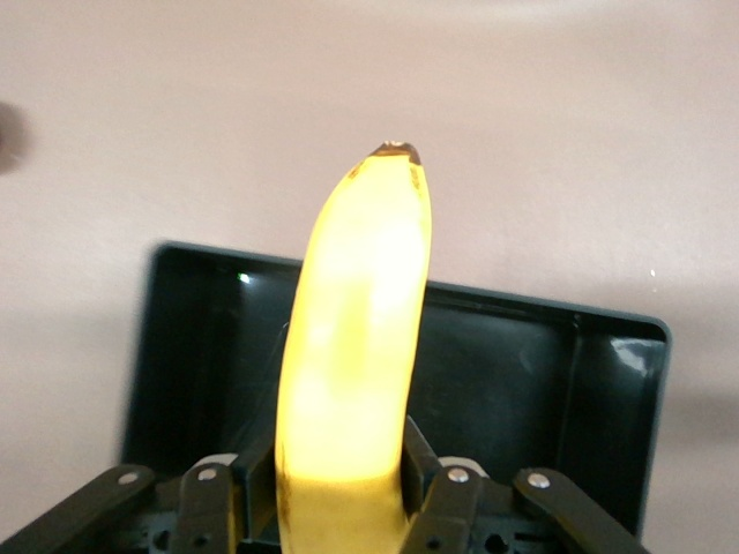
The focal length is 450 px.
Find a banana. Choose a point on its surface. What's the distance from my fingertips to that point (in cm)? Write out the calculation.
Where the fingertips would meet: at (345, 451), depth ≈ 16.4 cm
Banana: at (352, 334), depth ≈ 11.4 cm
Forward = object depth - fingertip depth = 11.4 - 16.4 = -5.0 cm
Right of the fingertips ≈ 0.5 cm
Down from the fingertips ≈ -4.9 cm
Total distance = √(forward² + right² + down²) = √((-5.0)² + 0.5² + (-4.9)²) = 7.0 cm
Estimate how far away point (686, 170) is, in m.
0.370
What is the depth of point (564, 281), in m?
0.368
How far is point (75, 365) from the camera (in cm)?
37.2
